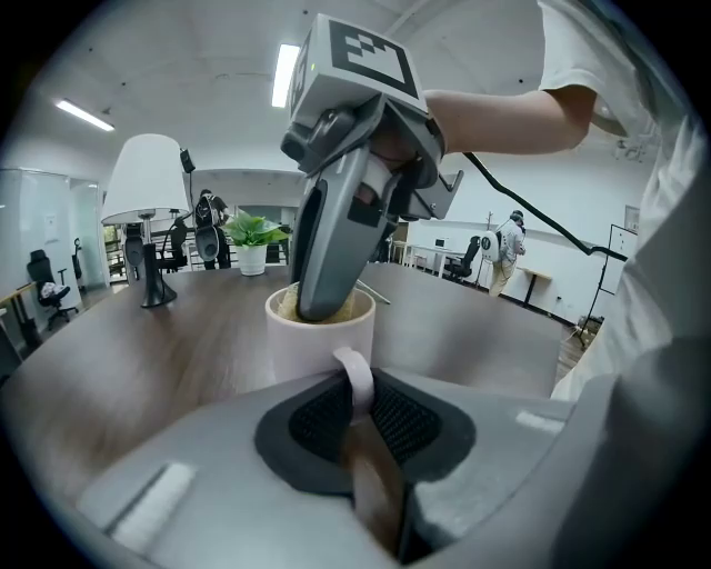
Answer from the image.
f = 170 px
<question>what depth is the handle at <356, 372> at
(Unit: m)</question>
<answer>0.091 m.</answer>
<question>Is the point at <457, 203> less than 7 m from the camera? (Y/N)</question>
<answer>Y.</answer>
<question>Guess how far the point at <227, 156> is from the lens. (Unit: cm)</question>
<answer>215.3 cm.</answer>
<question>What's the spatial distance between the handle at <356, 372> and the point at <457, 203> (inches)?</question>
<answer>181.7 in.</answer>
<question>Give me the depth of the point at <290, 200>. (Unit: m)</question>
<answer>3.899 m.</answer>
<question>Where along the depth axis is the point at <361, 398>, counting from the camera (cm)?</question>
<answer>9.0 cm.</answer>
